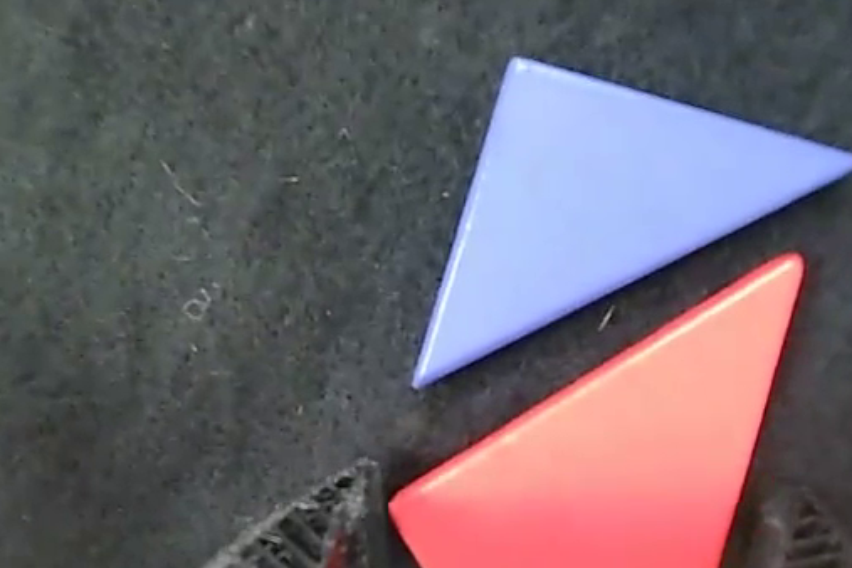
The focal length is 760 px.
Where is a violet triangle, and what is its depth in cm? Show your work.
Location: (594, 200)
Edges: (530, 59), (639, 277)
Size in pixels = √((639 - 530)² + (277 - 59)²) = 244 px
True size ≈ 3.7 cm
Depth = focal length · true size / size in pixels = 760 · 3.7 / 244 = 11.5 cm
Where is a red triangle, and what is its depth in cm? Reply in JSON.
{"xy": [602, 530], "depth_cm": 12.2}
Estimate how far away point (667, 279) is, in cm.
12.1
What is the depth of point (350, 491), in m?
0.12
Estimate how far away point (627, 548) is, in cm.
12.2
